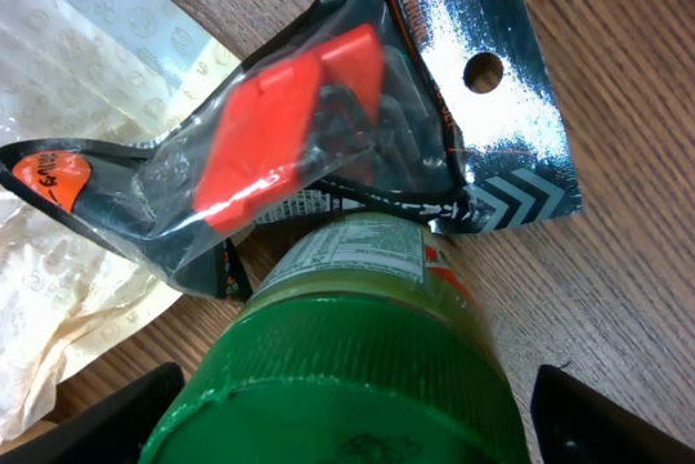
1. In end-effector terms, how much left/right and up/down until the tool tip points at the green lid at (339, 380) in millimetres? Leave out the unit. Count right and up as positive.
[-2, +29]
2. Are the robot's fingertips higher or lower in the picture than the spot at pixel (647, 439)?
Higher.
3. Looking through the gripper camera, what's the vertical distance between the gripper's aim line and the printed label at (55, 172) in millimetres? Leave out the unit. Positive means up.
+43
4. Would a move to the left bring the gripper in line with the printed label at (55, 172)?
Yes.
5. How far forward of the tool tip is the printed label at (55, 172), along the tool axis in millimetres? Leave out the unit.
25
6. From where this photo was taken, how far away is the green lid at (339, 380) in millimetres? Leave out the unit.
57
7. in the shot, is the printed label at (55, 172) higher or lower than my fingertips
Higher.
